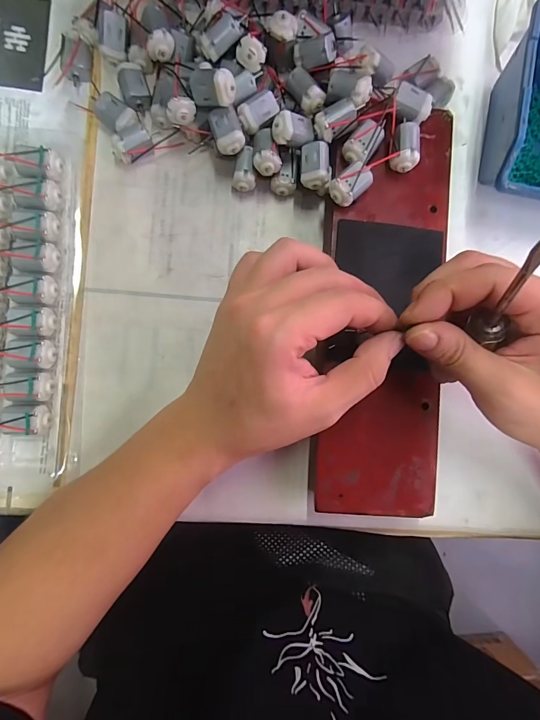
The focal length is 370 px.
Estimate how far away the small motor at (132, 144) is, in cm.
26.6
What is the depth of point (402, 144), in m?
0.248
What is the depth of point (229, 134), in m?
0.247
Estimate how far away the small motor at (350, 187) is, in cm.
25.4
